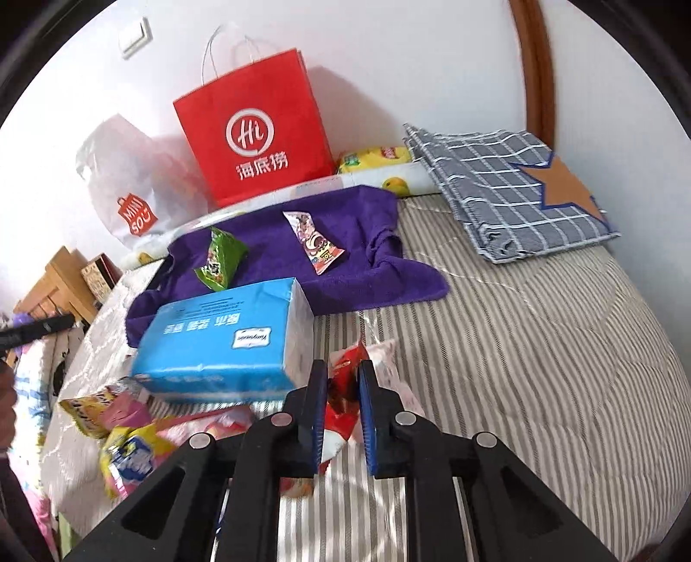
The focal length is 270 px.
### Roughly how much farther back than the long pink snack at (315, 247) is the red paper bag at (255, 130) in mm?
53

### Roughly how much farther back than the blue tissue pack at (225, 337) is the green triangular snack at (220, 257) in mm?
129

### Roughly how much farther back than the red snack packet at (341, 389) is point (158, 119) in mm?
261

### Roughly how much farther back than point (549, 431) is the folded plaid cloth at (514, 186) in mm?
171

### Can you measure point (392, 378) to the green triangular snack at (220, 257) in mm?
247

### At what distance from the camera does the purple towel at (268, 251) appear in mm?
348

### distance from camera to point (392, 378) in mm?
178

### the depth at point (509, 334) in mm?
191

